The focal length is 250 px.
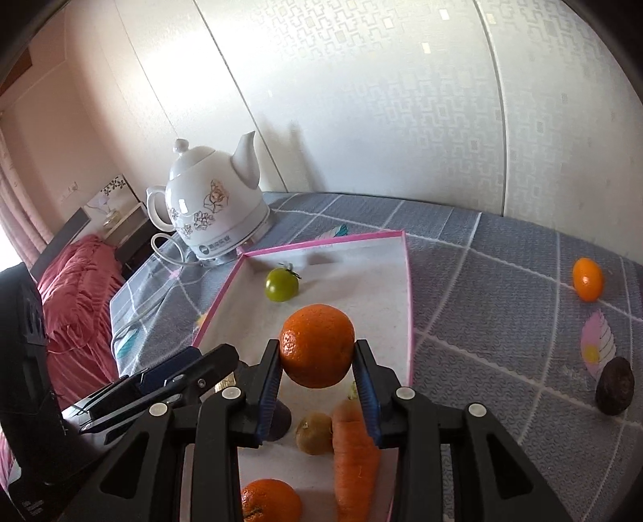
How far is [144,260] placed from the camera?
1.89 m

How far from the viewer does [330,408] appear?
0.16 m

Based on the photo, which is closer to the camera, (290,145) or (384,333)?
(384,333)

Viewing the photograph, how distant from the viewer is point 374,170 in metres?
0.31

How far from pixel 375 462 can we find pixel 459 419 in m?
0.07

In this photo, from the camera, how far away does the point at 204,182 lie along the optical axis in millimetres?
290

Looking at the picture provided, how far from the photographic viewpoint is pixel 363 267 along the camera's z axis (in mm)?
239

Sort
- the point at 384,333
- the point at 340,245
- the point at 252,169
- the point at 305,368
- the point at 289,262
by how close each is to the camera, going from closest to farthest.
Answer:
the point at 305,368
the point at 384,333
the point at 340,245
the point at 289,262
the point at 252,169

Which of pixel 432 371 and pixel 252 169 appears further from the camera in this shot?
pixel 252 169

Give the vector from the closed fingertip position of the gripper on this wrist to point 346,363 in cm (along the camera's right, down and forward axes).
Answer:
(1.3, 0.1, -2.2)

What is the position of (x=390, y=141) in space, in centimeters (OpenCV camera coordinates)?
(9.2, -17.3, 26.1)

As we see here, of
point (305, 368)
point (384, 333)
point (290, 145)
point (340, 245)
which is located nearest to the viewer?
point (305, 368)

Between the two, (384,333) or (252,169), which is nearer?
(384,333)

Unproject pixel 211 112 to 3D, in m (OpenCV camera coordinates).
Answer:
(-0.225, -0.363, 0.407)

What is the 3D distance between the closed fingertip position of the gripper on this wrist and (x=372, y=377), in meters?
0.05

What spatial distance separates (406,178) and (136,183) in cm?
208.6

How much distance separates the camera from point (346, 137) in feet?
0.97

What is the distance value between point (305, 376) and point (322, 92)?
1.082ft

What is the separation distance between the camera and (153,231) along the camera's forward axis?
1921mm

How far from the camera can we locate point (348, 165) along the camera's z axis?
0.33 metres

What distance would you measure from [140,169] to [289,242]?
1.46 metres

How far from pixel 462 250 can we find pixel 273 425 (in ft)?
0.73

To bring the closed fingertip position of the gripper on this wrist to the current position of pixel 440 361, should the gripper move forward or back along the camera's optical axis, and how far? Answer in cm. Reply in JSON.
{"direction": "forward", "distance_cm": 2.3}

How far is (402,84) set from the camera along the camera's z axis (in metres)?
0.19

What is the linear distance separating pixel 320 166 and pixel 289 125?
8.5cm

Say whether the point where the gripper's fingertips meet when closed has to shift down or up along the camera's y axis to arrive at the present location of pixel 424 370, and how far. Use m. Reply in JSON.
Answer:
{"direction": "down", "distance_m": 0.026}

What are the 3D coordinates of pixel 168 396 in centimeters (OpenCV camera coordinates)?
(-7.0, 5.5, 9.2)
